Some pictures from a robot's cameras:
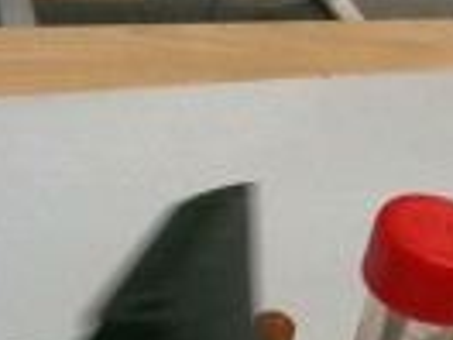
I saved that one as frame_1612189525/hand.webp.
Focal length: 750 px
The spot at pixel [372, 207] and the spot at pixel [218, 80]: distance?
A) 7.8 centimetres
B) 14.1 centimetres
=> B) 14.1 centimetres
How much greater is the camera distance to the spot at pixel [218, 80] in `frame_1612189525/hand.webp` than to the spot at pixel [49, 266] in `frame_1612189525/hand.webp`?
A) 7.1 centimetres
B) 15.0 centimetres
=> B) 15.0 centimetres
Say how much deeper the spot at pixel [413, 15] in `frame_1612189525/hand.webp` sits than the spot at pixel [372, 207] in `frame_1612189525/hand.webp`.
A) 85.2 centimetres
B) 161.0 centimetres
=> B) 161.0 centimetres
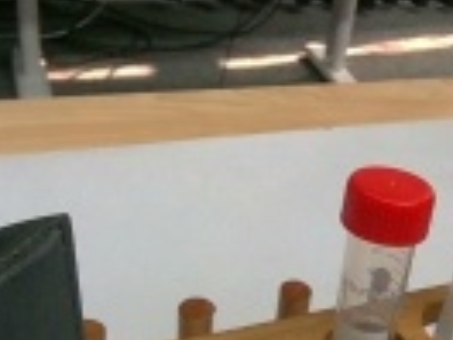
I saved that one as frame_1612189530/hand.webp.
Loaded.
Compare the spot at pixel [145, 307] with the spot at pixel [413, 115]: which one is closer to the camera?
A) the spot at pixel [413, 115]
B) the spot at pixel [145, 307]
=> B) the spot at pixel [145, 307]
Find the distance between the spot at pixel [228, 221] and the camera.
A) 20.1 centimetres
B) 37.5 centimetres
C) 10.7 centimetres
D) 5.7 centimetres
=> B) 37.5 centimetres
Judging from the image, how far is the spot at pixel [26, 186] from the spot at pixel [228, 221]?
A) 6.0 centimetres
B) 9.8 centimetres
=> B) 9.8 centimetres
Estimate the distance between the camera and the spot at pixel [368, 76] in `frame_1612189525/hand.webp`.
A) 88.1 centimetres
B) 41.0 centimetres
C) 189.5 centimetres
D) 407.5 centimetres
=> B) 41.0 centimetres
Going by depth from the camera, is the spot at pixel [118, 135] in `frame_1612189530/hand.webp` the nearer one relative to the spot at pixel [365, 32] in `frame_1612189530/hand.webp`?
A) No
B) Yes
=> B) Yes
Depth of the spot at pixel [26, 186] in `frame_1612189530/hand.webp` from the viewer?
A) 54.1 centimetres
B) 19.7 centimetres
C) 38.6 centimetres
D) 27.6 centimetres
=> C) 38.6 centimetres
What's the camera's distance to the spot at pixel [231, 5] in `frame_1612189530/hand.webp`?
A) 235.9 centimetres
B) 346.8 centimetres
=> A) 235.9 centimetres
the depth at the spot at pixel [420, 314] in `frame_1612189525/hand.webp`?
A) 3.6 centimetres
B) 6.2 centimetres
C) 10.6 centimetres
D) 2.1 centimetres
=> C) 10.6 centimetres
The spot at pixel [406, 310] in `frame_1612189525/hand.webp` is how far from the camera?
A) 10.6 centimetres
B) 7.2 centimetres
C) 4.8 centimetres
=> A) 10.6 centimetres
